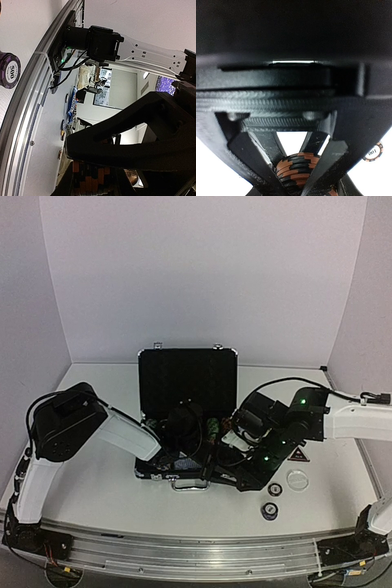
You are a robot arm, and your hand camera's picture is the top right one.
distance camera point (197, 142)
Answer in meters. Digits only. 0.25
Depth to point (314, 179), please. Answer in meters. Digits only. 0.05
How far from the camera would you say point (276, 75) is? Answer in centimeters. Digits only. 3
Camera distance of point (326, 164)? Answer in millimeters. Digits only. 46
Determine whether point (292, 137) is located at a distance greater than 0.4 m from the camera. No
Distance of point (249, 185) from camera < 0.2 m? No
